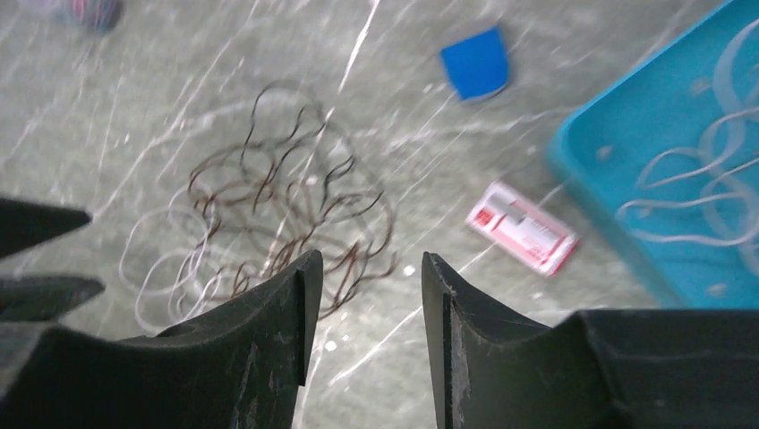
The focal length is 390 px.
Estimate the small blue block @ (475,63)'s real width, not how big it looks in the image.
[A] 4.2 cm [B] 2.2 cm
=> [A] 4.2 cm
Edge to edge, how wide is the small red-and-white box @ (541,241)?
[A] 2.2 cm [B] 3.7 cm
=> [B] 3.7 cm
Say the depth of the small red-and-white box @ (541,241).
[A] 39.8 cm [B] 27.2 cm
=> [B] 27.2 cm
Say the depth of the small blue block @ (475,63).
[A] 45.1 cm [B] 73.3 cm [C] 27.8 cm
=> [C] 27.8 cm
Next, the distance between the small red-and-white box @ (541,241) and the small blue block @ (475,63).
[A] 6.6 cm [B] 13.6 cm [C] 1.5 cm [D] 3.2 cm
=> [B] 13.6 cm
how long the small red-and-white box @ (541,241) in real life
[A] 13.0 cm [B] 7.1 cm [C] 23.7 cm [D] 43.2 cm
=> [B] 7.1 cm
